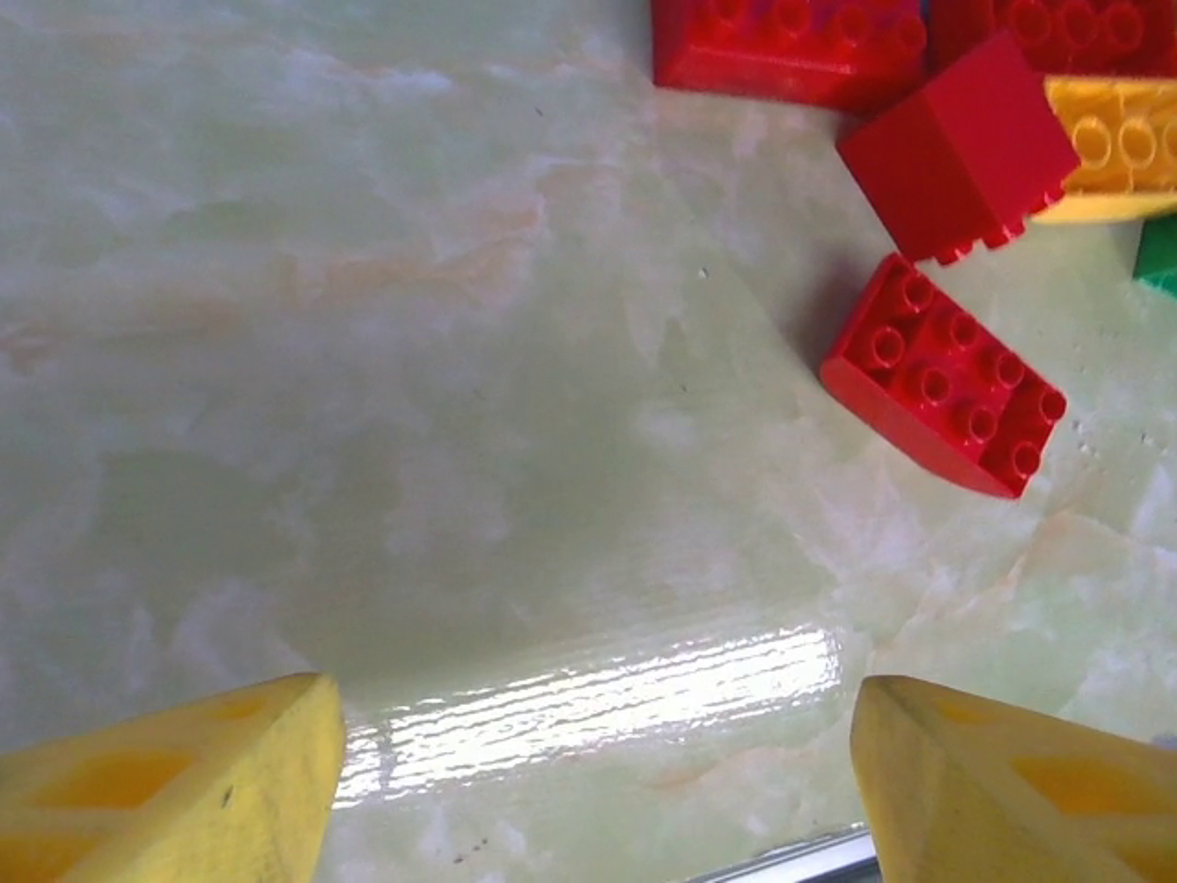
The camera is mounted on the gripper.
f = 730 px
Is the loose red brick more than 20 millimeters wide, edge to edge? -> Yes
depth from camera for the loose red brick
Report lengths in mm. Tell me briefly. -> 171 millimeters, roughly.
